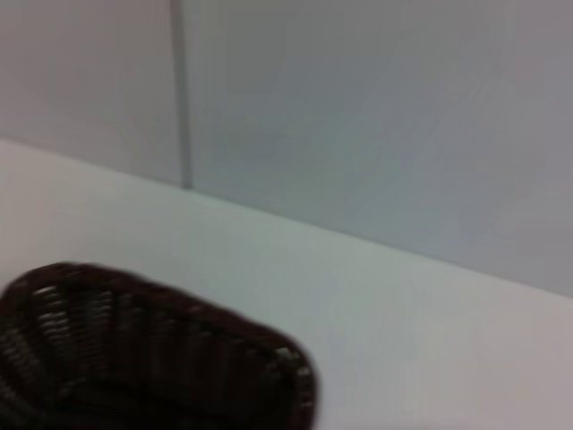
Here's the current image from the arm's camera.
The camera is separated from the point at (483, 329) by 47 cm.
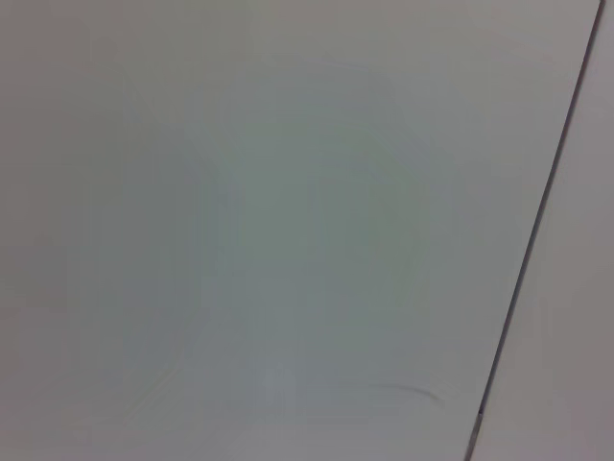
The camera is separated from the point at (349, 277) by 40 cm.
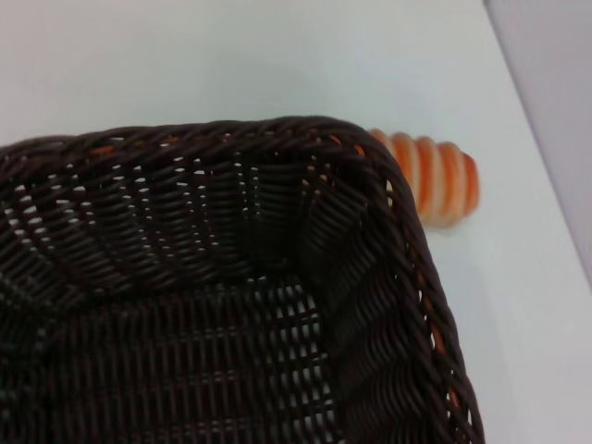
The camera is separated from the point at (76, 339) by 32 cm.
